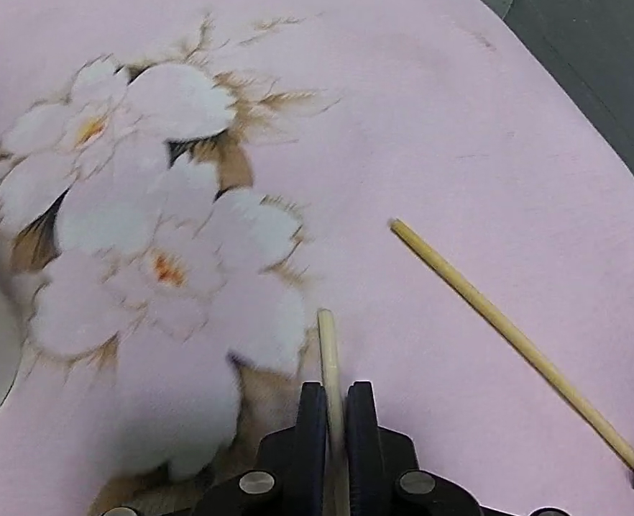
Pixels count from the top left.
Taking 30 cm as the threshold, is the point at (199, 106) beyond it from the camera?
no

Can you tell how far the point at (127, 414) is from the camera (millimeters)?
103 mm

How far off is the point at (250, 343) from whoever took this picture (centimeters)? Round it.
12 cm

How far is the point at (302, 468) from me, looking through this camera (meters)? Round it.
0.08 m

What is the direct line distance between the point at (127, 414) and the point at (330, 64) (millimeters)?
177 mm

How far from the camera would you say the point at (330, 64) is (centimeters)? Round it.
20 cm

